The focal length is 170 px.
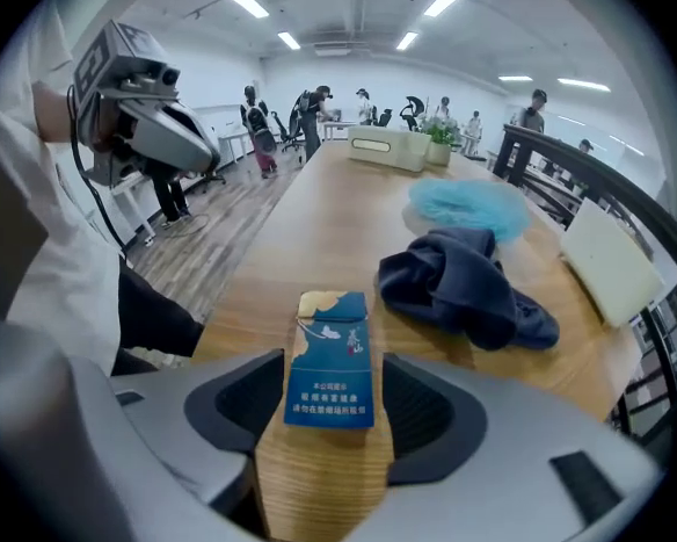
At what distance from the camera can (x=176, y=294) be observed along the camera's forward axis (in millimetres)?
999

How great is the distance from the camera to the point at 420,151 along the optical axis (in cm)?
40.6

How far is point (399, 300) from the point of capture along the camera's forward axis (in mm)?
152

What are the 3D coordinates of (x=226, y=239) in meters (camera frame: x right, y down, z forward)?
(-1.018, -0.278, 1.418)

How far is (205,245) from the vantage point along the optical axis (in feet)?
4.489

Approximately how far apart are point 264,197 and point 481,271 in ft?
7.635

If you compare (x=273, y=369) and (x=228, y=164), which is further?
(x=228, y=164)

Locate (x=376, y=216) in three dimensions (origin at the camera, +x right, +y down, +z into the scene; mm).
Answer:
(59, -84, 261)

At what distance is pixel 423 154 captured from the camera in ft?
1.337

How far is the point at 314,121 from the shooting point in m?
2.338

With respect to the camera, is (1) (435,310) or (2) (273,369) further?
(1) (435,310)

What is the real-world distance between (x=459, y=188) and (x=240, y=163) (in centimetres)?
484.9

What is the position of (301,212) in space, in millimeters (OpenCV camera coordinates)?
(-59, -93, 268)

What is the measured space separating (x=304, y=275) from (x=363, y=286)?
6.2 cm

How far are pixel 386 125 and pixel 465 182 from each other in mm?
5651

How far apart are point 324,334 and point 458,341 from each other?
0.378ft

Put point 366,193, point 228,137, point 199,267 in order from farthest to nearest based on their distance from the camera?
point 228,137 > point 199,267 > point 366,193

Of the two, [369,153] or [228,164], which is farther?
[228,164]

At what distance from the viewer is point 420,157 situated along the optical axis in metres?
0.411

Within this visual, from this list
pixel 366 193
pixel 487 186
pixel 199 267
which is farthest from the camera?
pixel 199 267

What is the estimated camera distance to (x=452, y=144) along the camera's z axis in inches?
18.61

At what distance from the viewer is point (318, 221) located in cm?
25.1

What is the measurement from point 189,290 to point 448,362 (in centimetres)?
146.7
